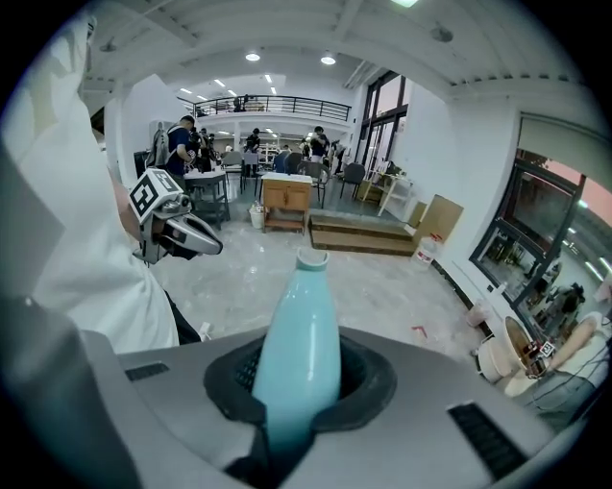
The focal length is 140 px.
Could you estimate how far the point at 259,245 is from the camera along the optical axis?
5.766 feet

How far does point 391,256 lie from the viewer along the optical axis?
1.97m

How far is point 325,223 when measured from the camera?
2.07 metres

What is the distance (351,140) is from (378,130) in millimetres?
1768

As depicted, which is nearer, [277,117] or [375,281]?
[375,281]

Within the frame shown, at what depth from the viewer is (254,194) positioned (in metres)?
2.70

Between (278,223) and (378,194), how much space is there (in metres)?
2.83

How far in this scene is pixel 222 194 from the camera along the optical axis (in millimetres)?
2019

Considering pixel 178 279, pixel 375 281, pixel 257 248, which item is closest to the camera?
pixel 178 279

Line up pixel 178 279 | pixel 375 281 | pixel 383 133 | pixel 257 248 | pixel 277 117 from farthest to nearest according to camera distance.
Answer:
pixel 277 117 > pixel 383 133 > pixel 257 248 > pixel 375 281 > pixel 178 279

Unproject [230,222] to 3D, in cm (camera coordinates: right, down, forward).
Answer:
(-124.2, -37.0, 219.8)

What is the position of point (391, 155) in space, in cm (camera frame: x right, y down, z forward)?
(270.8, -285.1, 383.7)

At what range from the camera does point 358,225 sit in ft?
7.22

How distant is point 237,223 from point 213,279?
1214 millimetres

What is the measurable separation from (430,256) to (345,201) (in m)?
2.02

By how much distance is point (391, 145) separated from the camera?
12.245 feet

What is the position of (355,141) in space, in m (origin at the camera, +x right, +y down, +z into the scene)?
(2.407, -4.960, 5.997)

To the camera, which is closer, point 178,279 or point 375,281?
point 178,279

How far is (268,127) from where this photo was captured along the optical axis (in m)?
5.22

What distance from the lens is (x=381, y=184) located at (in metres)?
3.08

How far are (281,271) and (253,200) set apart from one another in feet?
5.22

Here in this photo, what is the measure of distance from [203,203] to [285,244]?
1.56m

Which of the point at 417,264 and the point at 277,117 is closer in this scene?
the point at 417,264
